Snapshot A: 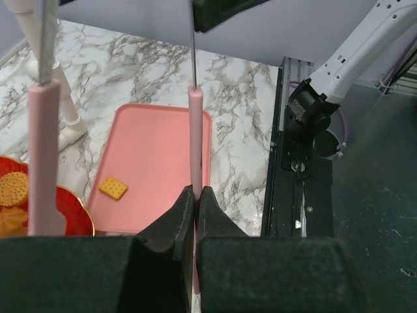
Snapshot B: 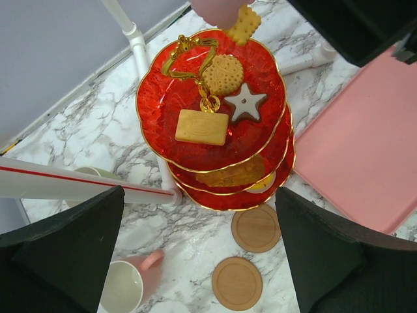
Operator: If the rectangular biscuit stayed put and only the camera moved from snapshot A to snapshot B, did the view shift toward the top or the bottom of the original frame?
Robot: the bottom
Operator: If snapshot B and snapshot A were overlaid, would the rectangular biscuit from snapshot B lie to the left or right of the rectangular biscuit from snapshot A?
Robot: right
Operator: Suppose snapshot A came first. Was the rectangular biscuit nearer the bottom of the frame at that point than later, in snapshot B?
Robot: yes
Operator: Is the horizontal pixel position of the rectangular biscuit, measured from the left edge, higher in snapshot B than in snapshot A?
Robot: yes
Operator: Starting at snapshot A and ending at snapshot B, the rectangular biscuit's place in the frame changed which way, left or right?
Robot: right
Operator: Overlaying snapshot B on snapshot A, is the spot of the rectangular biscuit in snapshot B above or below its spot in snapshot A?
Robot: above
